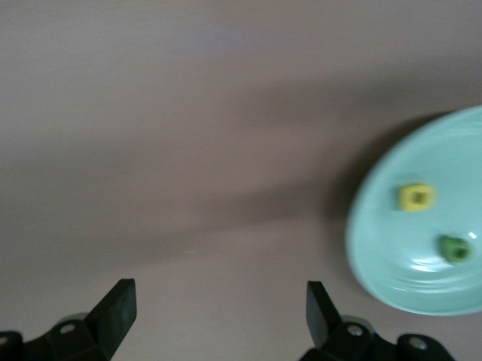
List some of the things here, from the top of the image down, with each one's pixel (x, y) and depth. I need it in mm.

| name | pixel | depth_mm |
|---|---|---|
| yellow bead | [415, 197] | 247 |
| green bead | [455, 250] | 271 |
| turquoise plate | [395, 254] | 270 |

